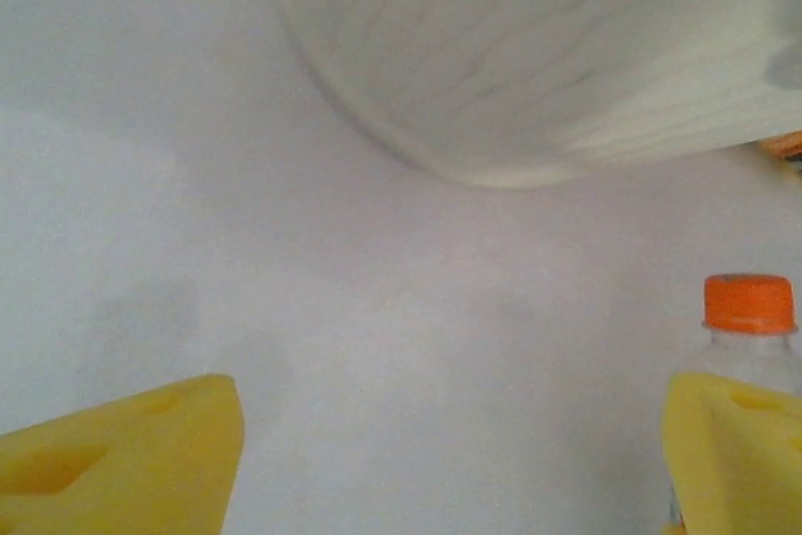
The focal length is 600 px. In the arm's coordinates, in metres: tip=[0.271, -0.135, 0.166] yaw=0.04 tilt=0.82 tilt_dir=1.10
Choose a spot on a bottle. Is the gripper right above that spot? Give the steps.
Bottle: at (751, 323)
Spot straight below the gripper: (270, 362)
Offset right in the picture ≈ 0.148 m
Offset up in the picture ≈ 0.012 m
Picture right, in the arm's axes = (cos(yaw), sin(yaw)) = (cos(0.04), sin(0.04)) = (0.999, 0.040)
Picture up, in the arm's axes = (-sin(yaw), cos(yaw)) = (-0.040, 0.999)
Move = offset right × picture right + offset up × picture up = 0.148 × (0.999, 0.040) + 0.012 × (-0.040, 0.999) = (0.147, 0.018) m
Goal = tip + move = (0.271, -0.135) + (0.147, 0.018) = (0.418, -0.117) m
Length of the move = √(0.147² + 0.018²) = 0.148 m
Lined up (within 0.02 m)? 0.148 ≥ 0.02, so no
